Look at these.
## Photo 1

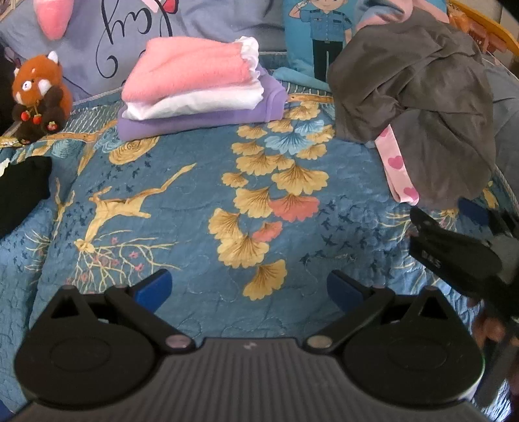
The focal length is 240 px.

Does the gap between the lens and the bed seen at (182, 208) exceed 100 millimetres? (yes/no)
yes
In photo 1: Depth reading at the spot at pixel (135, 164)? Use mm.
~316 millimetres
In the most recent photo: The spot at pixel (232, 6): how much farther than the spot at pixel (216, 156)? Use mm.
~84 millimetres
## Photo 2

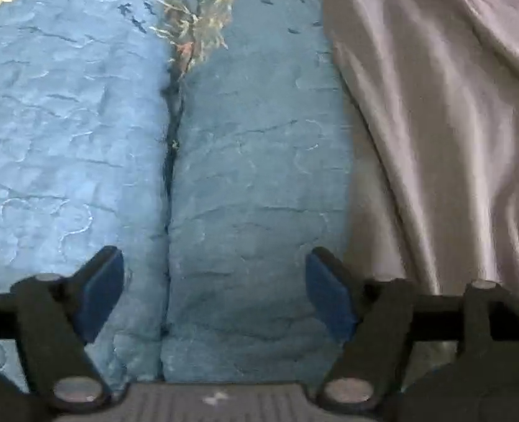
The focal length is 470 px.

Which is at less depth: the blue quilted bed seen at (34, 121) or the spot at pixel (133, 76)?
the blue quilted bed seen at (34, 121)
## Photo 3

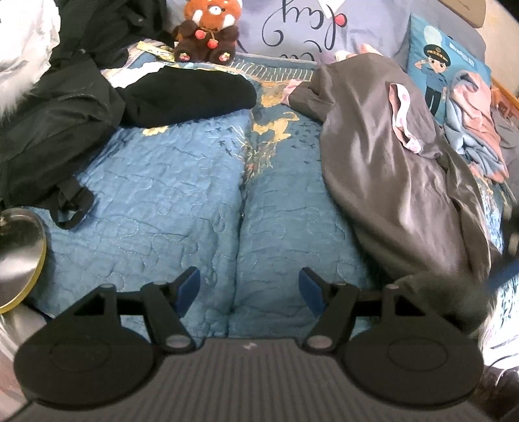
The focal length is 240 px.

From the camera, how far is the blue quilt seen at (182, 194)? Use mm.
~289 millimetres
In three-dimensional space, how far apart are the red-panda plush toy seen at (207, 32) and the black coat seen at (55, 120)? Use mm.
~437 millimetres
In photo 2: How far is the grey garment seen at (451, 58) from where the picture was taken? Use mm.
~320 millimetres
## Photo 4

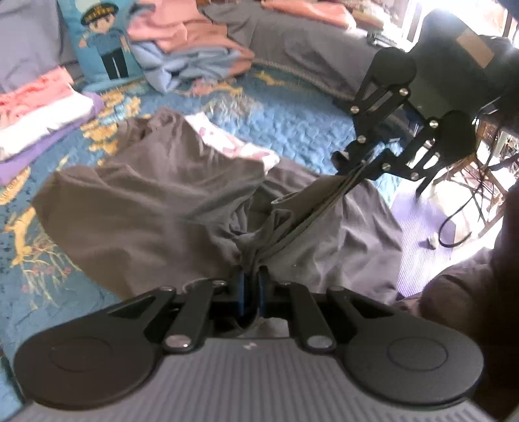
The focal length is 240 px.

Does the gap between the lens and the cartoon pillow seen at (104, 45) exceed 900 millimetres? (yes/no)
no
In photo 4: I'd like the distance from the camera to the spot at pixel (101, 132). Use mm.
~347 millimetres
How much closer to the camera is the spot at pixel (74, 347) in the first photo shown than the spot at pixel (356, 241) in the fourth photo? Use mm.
195 millimetres
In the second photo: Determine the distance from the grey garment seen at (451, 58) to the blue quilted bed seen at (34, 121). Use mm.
~302 millimetres
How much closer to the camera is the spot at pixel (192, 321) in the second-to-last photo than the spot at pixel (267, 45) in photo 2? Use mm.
90 millimetres
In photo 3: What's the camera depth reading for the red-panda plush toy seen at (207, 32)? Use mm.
~477 millimetres
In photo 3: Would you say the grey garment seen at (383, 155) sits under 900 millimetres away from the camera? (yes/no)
yes
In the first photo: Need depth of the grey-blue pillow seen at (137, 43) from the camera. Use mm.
~431 millimetres
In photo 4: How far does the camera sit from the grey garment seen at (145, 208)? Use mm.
~224 millimetres
